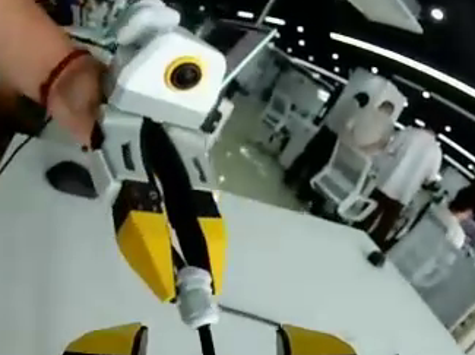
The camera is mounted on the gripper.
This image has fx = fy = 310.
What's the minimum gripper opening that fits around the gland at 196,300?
About 1.7 cm
